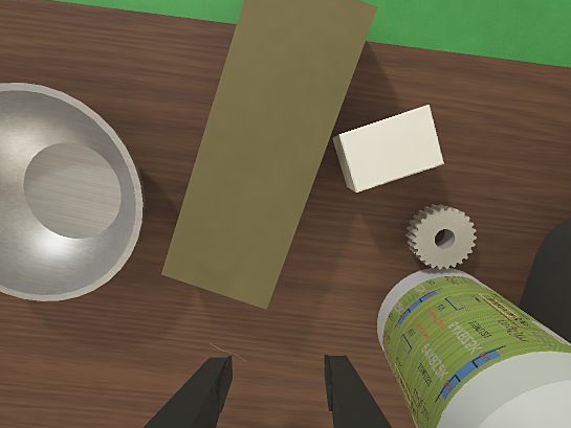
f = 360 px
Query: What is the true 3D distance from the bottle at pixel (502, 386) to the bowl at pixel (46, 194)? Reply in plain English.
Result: About 8.4 inches.
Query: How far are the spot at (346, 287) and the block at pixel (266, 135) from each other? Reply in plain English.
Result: Around 3.7 inches.
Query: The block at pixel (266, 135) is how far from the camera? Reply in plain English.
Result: Approximately 6.1 inches.
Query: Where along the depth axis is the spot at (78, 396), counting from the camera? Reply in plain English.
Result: That's 8.4 inches.
